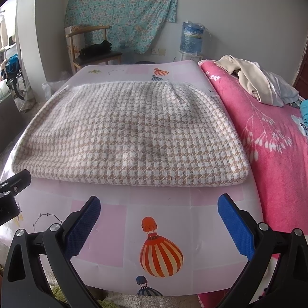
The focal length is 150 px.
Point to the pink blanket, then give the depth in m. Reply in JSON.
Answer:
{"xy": [278, 151], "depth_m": 0.238}

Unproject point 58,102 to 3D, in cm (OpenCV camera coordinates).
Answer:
(-25.8, -14.1, 31.7)

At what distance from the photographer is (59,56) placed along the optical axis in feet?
3.758

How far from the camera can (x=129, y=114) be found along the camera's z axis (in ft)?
0.821

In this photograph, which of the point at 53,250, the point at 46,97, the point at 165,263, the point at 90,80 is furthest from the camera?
the point at 46,97

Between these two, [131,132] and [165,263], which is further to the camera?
[131,132]

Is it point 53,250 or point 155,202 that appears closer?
point 53,250

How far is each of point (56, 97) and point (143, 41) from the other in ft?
5.131

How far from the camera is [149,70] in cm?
55.4

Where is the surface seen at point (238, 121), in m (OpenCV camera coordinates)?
(0.221, -0.085, 0.329)

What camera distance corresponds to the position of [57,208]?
0.646 ft

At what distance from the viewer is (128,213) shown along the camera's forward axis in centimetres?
20.5

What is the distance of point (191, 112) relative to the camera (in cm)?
27.5

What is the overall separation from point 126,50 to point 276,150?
181.8 centimetres

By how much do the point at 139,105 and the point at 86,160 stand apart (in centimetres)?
14.0

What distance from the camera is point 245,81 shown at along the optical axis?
0.431 meters

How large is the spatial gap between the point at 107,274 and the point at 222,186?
233 mm

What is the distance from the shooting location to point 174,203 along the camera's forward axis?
0.216 m
